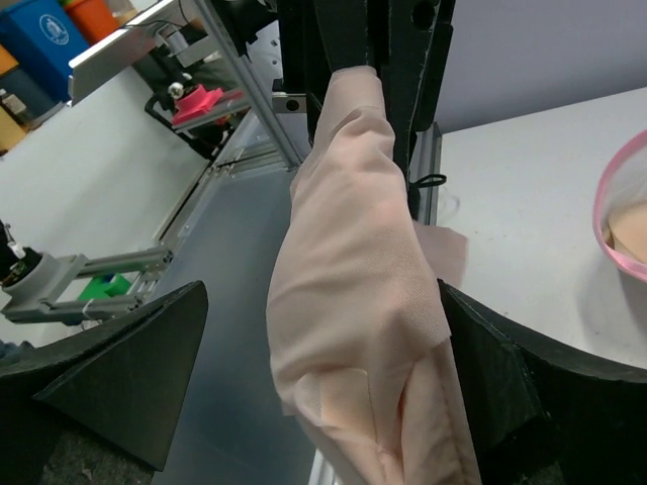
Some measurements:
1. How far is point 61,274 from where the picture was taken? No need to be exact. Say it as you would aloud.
eight hundred sixty-six millimetres
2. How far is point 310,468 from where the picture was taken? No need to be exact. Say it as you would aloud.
three hundred ninety-six millimetres
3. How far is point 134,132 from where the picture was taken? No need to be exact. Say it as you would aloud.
two thousand five hundred nineteen millimetres
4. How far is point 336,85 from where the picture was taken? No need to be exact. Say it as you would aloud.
one hundred thirty-four millimetres
